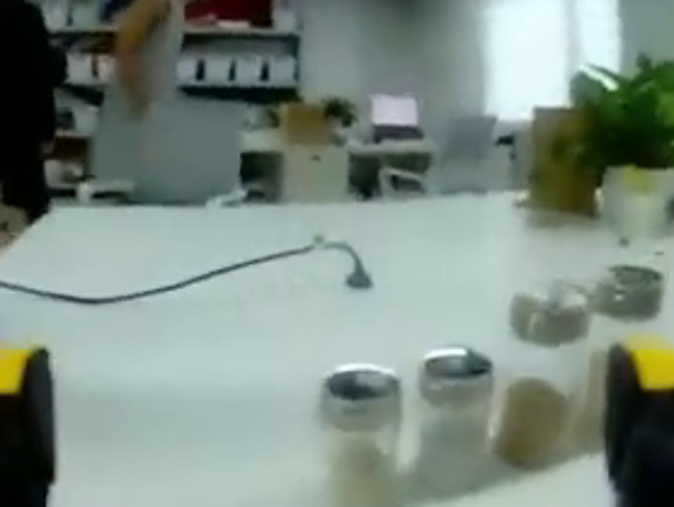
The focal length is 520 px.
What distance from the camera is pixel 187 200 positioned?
194.2 cm

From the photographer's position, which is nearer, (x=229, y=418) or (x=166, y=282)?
(x=229, y=418)

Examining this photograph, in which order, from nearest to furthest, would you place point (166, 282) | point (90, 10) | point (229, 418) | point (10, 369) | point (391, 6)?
1. point (10, 369)
2. point (229, 418)
3. point (166, 282)
4. point (90, 10)
5. point (391, 6)

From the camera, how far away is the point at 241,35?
4.801m

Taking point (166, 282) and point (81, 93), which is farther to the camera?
point (81, 93)

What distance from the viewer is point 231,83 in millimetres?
4884

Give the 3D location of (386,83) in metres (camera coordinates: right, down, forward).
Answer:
(0.560, -1.871, 5.382)

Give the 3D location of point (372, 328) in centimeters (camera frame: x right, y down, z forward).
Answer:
(3.8, 8.3, 55.2)

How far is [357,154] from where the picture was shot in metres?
3.139

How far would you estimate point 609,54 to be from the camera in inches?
108.10

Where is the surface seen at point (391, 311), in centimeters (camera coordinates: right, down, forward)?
(6.4, 7.0, 59.8)

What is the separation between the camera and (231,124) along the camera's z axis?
75.07 inches

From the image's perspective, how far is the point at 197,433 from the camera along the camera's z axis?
0.355 metres

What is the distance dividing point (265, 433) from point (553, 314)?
21.9cm

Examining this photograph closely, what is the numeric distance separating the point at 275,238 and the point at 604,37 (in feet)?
9.650

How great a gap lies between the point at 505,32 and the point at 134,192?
132.96 inches

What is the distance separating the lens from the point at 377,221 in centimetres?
108.5

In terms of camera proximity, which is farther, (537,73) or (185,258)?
(537,73)

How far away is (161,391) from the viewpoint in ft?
1.324

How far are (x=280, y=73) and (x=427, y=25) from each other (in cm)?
178.4

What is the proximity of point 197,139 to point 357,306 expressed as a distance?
4.971 ft

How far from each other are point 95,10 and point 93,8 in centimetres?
4.1

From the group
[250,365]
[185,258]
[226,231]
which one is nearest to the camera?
[250,365]
